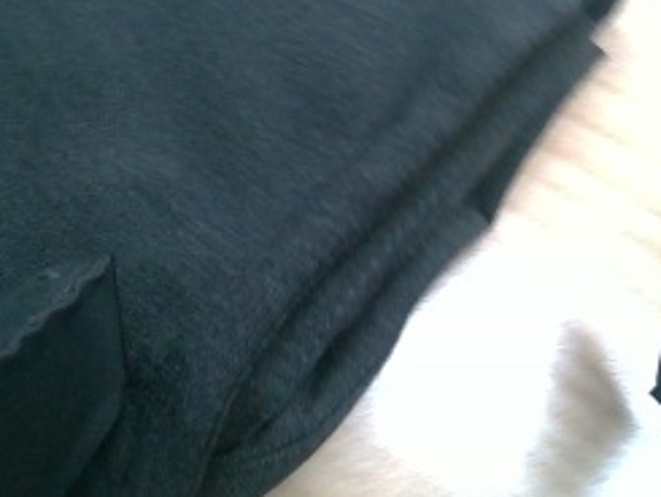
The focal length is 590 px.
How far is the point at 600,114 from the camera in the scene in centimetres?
12.6

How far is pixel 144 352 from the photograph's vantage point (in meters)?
0.090

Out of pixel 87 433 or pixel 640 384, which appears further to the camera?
pixel 640 384

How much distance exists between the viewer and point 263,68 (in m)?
0.116

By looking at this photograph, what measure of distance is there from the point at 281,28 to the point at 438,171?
4.7 centimetres

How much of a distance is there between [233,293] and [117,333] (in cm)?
1.8

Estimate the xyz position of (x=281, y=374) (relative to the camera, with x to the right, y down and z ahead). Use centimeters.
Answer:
(-0.7, 1.9, 9.0)

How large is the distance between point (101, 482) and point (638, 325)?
3.80 inches

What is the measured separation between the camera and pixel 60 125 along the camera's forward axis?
11.1 centimetres

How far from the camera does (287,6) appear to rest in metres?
0.125

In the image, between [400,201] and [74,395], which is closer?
[74,395]

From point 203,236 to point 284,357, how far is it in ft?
0.081

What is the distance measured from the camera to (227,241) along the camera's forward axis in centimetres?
9.7

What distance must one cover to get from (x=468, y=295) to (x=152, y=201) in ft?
0.197

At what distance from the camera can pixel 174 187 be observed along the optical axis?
0.337 ft

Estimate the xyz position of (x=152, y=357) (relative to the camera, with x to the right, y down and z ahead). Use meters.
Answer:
(-0.027, 0.017, 0.090)

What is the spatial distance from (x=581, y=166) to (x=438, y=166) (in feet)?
0.127

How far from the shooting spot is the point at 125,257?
97 mm

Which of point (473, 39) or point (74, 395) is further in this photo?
point (473, 39)

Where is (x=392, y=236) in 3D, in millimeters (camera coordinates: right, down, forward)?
(10, -2, 99)

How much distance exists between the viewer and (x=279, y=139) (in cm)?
10.7
